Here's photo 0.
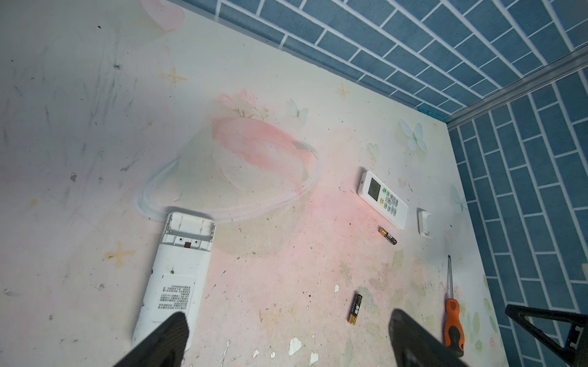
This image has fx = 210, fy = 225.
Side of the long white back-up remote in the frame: left.
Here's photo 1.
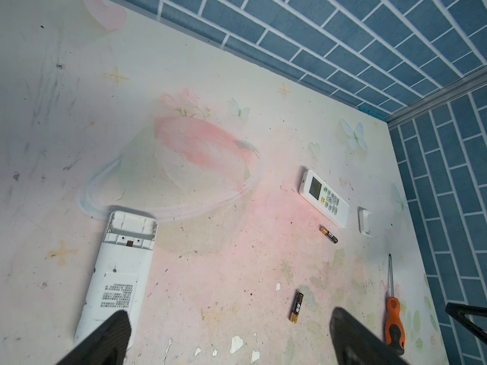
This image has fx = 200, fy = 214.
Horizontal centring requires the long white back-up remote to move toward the right.
